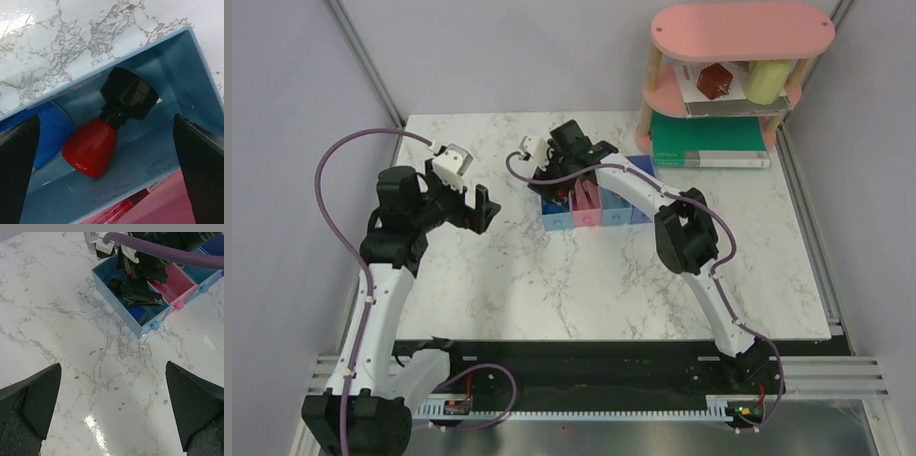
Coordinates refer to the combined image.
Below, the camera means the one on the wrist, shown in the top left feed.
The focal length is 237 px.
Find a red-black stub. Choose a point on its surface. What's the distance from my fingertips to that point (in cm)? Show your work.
Where the fingertips would meet: at (105, 122), depth ≈ 14.9 cm
Red-black stub: at (104, 128), depth ≈ 16.5 cm
Forward = object depth - fingertip depth = 16.5 - 14.9 = 1.6 cm
Right of the fingertips ≈ -0.1 cm
Down from the fingertips ≈ 0.6 cm
Distance = sqrt(forward^2 + right^2 + down^2) = sqrt(1.6^2 + (-0.1)^2 + 0.6^2) = 1.7 cm
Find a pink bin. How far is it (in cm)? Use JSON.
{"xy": [170, 209], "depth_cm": 20.9}
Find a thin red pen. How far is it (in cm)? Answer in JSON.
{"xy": [125, 209], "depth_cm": 20.7}
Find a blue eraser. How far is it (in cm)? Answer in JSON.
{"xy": [50, 131], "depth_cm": 17.4}
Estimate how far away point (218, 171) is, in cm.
8.8
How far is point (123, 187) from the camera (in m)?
0.143
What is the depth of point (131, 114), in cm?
16.7
